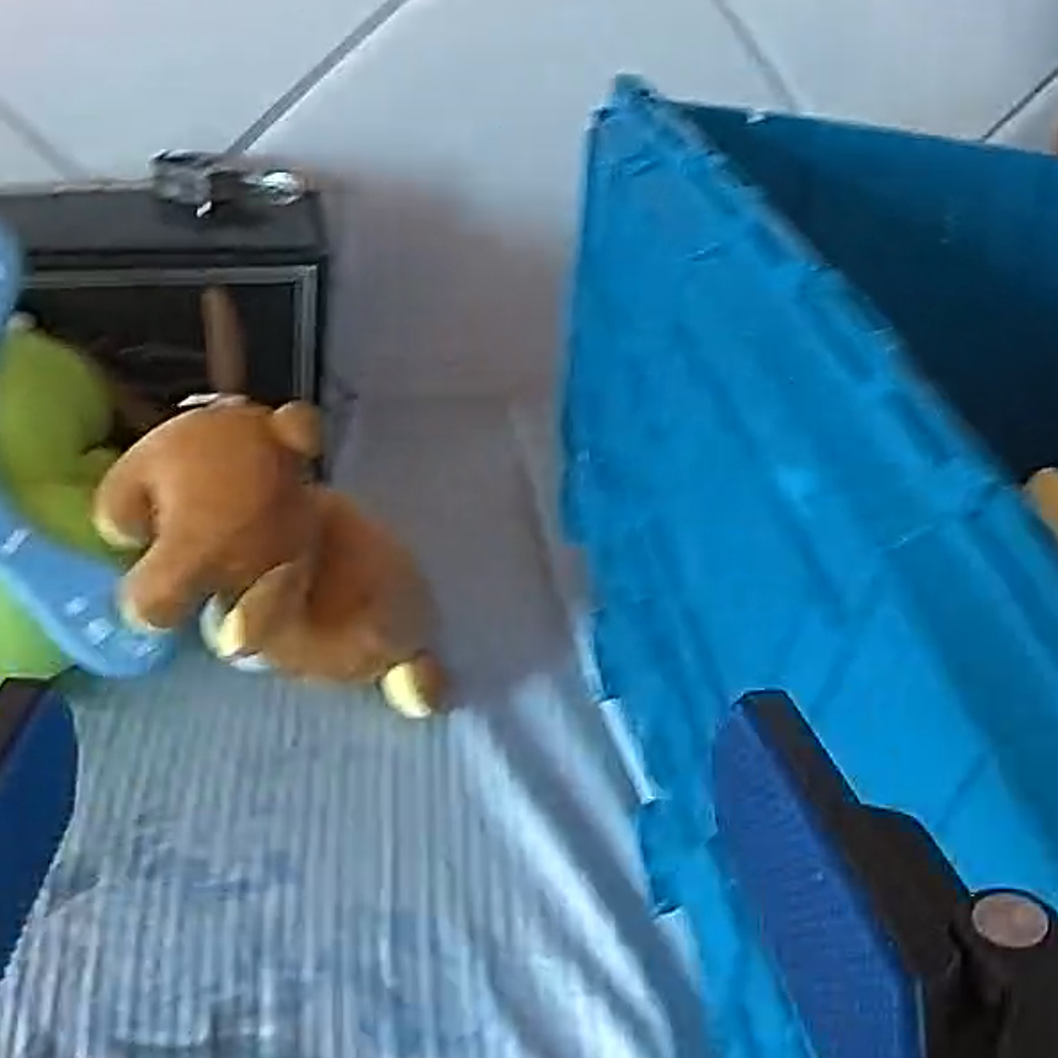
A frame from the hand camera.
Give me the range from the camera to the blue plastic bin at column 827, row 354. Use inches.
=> 11.2 in
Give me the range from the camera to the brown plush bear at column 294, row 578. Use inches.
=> 19.1 in
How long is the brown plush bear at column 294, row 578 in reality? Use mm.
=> 162 mm
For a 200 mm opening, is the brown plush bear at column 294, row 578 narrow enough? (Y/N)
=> Y
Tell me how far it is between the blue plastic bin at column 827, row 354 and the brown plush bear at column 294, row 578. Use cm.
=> 27.4 cm
